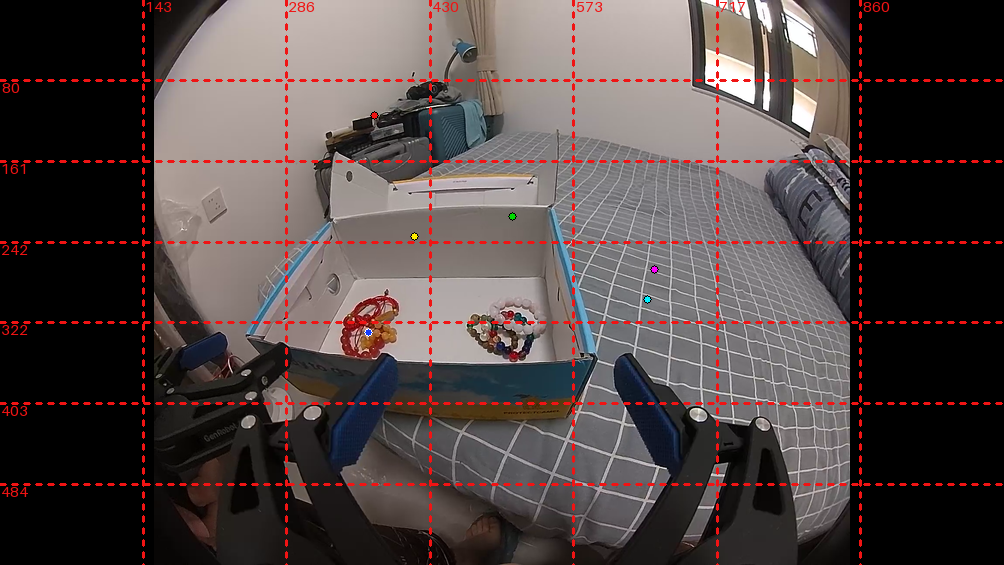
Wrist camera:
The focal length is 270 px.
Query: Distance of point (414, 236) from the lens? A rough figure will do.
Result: 0.37 metres, roughly.
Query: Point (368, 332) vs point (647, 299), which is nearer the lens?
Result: point (368, 332)
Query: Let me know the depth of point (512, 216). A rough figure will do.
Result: It's 0.35 metres away.
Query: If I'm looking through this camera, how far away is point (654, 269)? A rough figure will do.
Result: I'd say 0.44 metres.
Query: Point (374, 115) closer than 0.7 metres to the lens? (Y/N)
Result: N
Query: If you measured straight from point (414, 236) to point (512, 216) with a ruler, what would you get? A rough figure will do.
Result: approx 0.14 metres
